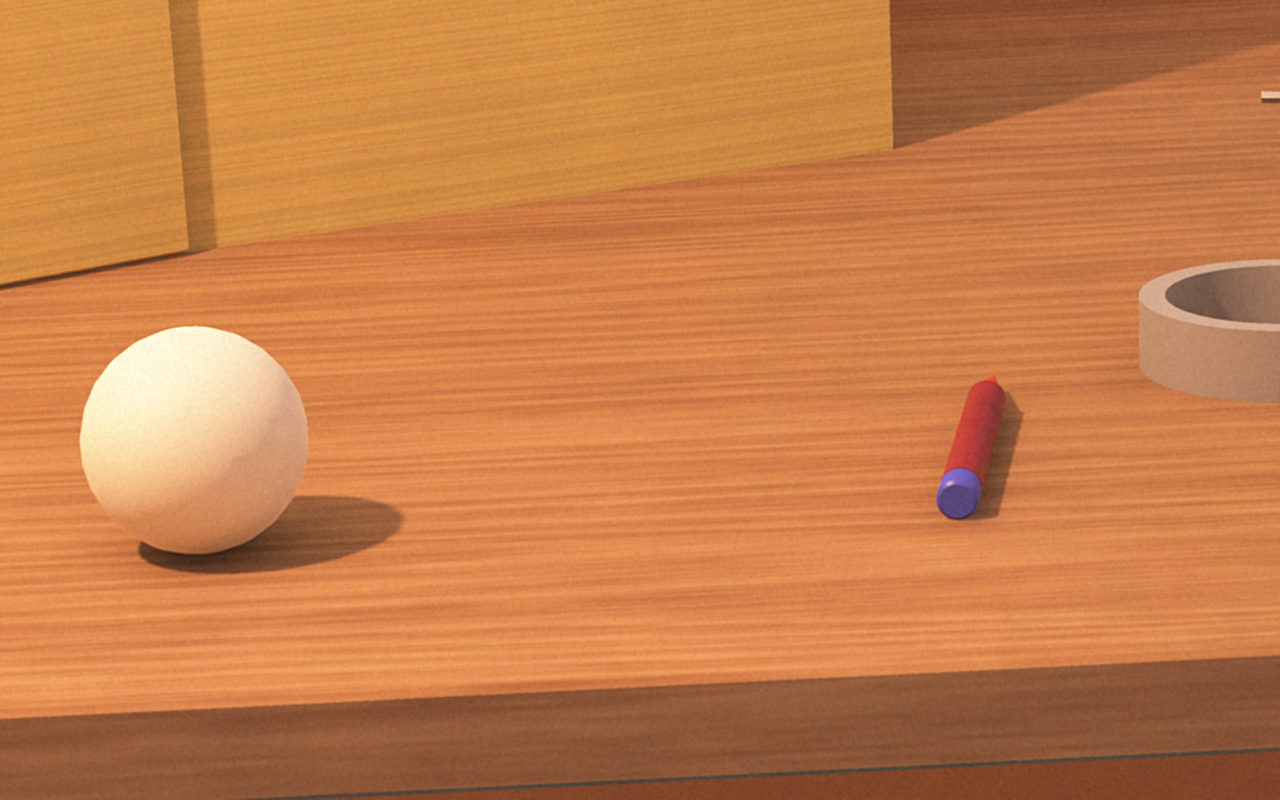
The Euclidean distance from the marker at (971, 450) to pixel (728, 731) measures 172 mm.
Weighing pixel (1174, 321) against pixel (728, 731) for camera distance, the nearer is pixel (728, 731).
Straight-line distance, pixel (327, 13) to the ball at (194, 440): 435 mm.
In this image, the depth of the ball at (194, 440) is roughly 1025 mm.
